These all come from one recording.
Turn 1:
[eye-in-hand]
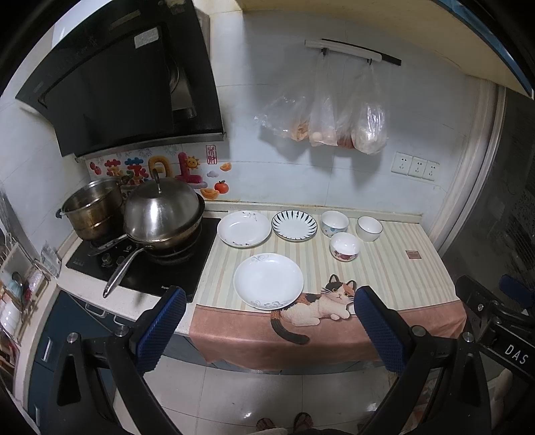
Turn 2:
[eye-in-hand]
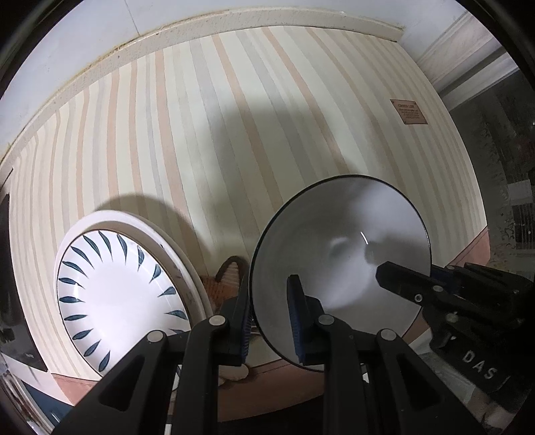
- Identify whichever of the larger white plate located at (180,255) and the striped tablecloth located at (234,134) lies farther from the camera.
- The striped tablecloth is further.
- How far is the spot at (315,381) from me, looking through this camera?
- Somewhere near 21.4 centimetres.
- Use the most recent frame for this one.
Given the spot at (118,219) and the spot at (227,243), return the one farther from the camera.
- I'd go with the spot at (227,243).
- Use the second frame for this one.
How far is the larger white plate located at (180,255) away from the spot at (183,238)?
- Estimated: 4.4 centimetres.
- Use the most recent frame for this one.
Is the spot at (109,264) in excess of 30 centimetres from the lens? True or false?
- False.
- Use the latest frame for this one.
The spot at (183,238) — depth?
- Somewhere near 21.3 centimetres.
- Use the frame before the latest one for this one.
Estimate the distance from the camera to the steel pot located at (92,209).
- About 55.4 centimetres from the camera.
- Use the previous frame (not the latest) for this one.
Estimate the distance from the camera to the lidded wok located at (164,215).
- The depth is 56.2 centimetres.
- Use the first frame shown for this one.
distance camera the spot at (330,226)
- It's about 75.3 centimetres away.
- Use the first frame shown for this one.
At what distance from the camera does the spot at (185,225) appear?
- It's 60.3 centimetres away.
